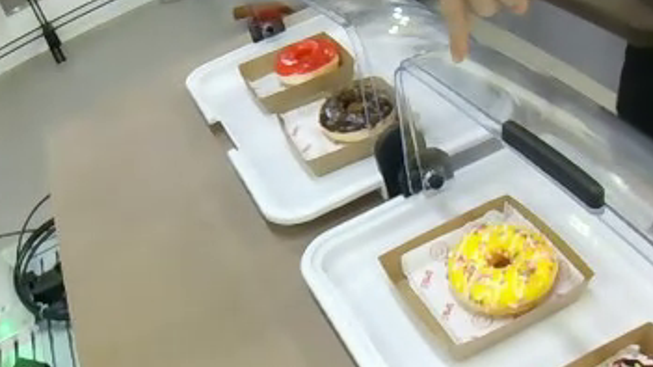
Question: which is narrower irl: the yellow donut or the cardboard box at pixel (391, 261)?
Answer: The yellow donut

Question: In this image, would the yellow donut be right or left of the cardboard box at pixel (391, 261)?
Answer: Right

